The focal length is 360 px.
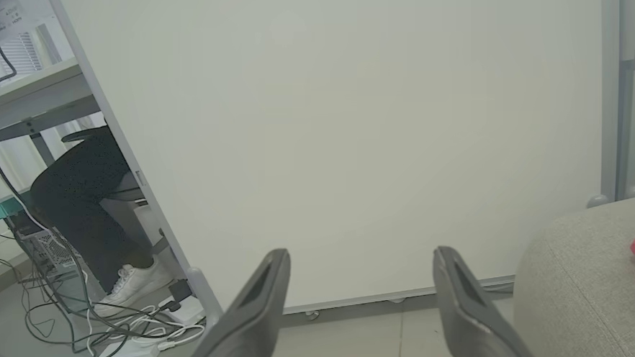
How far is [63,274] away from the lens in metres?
1.352

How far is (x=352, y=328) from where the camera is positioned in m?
0.850

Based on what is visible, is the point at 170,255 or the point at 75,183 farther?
the point at 170,255

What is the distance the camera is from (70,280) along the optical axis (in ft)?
4.420

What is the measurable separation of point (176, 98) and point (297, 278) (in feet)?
1.553

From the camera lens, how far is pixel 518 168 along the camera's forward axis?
666 mm

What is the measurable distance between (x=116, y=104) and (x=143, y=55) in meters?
0.125

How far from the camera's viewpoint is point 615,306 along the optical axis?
0.271 m

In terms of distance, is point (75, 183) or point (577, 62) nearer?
point (577, 62)

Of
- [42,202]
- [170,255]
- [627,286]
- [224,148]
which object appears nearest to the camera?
[627,286]

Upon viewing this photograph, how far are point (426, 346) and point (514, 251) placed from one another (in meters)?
0.281

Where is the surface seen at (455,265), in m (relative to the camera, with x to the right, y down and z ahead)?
(0.037, 0.024, 0.092)

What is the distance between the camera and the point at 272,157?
756mm

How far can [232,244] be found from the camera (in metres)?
0.852

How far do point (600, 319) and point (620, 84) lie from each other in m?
0.522

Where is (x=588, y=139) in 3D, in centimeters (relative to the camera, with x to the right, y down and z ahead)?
(51.4, -7.6, 62.3)

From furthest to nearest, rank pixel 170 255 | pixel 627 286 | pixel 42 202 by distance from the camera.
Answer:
pixel 170 255 > pixel 42 202 > pixel 627 286

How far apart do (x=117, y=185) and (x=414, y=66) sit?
1.186 meters

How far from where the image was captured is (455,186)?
0.703 meters

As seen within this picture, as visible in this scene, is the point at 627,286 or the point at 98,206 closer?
the point at 627,286

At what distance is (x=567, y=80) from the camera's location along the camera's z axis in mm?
599

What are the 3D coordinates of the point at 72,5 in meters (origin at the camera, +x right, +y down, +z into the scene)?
(-0.460, -0.326, 0.720)

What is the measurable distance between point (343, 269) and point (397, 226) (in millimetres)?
169
